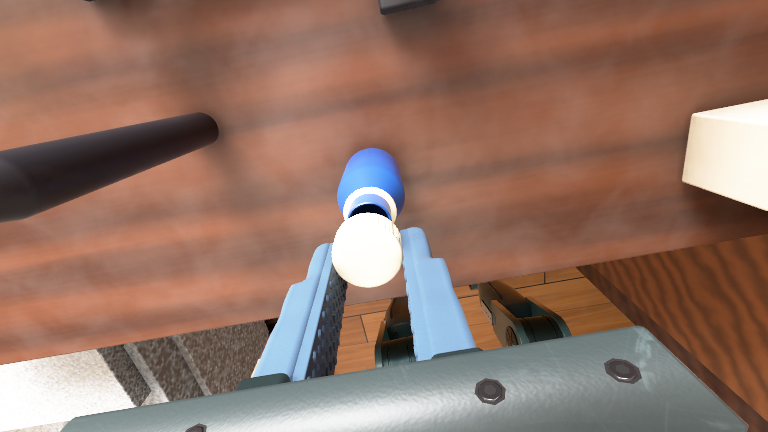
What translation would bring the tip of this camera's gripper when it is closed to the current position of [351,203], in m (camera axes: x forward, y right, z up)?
(0.022, -0.012, 0.024)

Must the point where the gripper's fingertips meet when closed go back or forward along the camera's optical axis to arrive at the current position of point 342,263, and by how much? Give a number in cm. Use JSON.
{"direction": "back", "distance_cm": 2.1}

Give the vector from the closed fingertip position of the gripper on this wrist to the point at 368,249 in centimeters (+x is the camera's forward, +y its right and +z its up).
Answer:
(-2.3, -0.1, 0.5)

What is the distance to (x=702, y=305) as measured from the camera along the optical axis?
49.6 cm

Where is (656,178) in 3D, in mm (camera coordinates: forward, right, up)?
(250, 202, 28)

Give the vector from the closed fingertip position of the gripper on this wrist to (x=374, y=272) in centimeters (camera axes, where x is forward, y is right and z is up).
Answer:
(-1.9, 0.1, -0.5)

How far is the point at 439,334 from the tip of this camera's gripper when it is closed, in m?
0.071

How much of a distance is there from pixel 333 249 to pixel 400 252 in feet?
0.084

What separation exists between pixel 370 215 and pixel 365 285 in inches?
1.10

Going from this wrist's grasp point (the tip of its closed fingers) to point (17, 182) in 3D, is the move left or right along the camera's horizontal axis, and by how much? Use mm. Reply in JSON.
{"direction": "left", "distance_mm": 107}

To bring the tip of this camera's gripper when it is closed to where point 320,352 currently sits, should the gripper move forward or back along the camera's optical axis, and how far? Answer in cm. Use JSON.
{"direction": "back", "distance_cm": 5.7}

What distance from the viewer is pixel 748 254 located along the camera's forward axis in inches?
16.29

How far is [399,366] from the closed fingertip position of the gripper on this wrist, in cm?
9.0

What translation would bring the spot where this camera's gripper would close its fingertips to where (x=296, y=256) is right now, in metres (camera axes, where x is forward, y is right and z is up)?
(0.119, -0.065, -0.015)

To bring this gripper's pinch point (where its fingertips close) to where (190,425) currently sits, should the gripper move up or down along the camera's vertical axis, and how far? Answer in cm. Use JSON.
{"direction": "down", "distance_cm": 1.9}

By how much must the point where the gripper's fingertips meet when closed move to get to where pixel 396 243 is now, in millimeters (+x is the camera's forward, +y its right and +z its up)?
(-24, 10, 7)

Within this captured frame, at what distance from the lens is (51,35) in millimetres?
209

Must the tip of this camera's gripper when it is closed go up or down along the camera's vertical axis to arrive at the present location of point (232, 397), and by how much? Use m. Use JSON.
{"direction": "down", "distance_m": 0.017}

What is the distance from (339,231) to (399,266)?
1.07 inches

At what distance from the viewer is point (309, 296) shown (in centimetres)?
11.1
